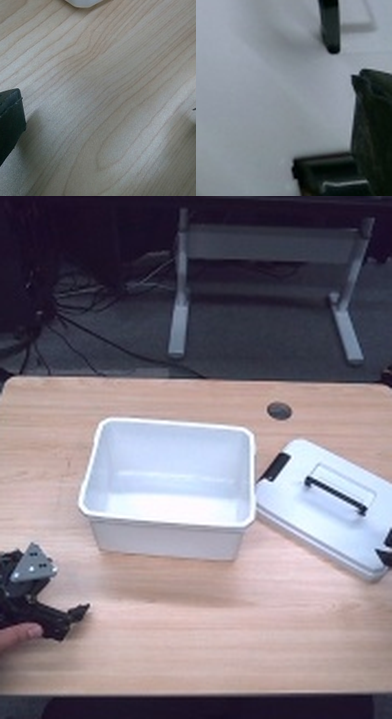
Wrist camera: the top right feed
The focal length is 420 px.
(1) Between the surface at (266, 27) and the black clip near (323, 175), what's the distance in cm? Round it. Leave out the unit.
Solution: 7
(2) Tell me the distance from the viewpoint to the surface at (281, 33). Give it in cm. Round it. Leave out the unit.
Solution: 19
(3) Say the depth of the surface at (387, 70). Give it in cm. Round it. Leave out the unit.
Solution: 20
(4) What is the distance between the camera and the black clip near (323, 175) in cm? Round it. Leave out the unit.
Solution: 16
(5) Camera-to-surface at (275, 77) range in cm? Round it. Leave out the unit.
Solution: 18
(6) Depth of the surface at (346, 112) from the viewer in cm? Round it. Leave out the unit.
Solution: 18
